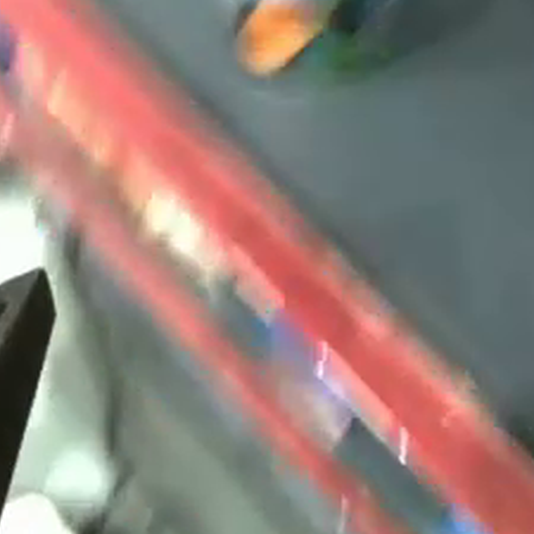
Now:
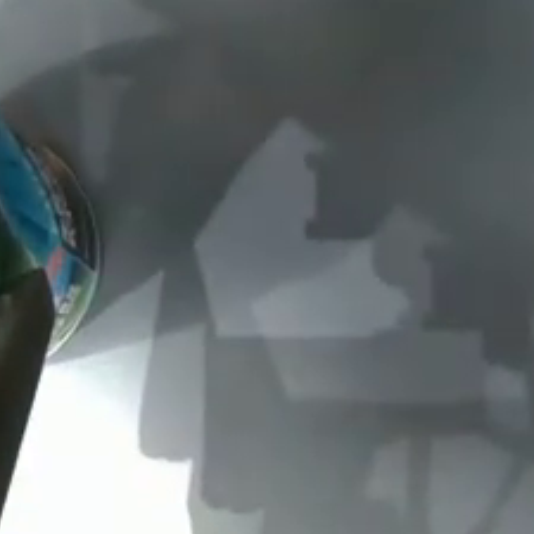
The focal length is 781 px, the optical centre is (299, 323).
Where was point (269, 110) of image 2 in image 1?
out of view
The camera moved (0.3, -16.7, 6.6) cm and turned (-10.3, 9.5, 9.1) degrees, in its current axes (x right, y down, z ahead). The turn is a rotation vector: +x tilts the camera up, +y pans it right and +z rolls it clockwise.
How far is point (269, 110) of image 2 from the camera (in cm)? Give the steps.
Same point in image 1: out of view, so can't triangulate
Depth by eye ≈ 23.7 cm
